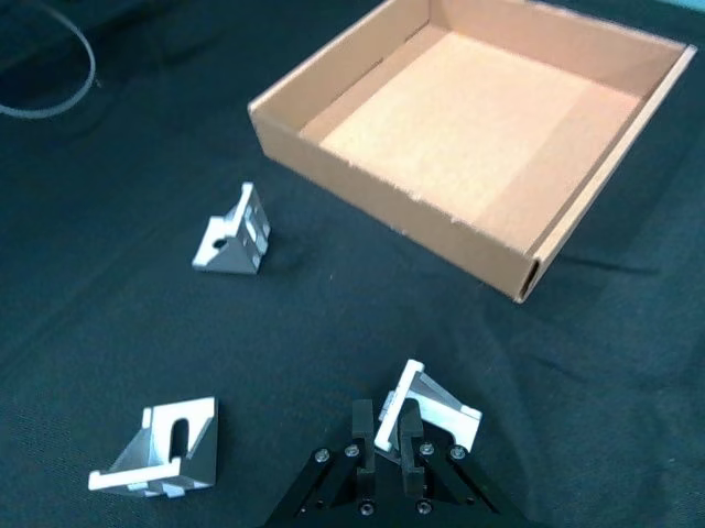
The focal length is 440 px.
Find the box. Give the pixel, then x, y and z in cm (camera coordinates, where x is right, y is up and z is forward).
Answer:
(474, 122), at (8.6, 10.0, 30.4)

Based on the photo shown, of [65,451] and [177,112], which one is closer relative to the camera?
[65,451]

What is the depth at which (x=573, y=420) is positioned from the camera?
0.644 ft

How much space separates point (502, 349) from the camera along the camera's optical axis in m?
0.22

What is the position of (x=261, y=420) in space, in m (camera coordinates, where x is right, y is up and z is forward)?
(-0.043, -0.075, 0.208)

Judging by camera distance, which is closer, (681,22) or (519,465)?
(519,465)

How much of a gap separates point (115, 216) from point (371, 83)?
211mm

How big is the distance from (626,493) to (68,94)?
1.530 ft

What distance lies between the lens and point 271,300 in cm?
24.2

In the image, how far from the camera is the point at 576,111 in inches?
11.95

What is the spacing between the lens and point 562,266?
0.786 feet

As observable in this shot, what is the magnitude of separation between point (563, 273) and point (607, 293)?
24 millimetres

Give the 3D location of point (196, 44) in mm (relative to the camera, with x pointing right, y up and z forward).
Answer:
(-140, 200, 390)

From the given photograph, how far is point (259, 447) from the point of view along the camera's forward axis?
0.20 metres

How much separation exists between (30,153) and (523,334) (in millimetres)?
370

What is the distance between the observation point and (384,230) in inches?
10.30

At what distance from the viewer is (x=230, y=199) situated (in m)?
0.29

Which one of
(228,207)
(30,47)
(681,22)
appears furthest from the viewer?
(30,47)
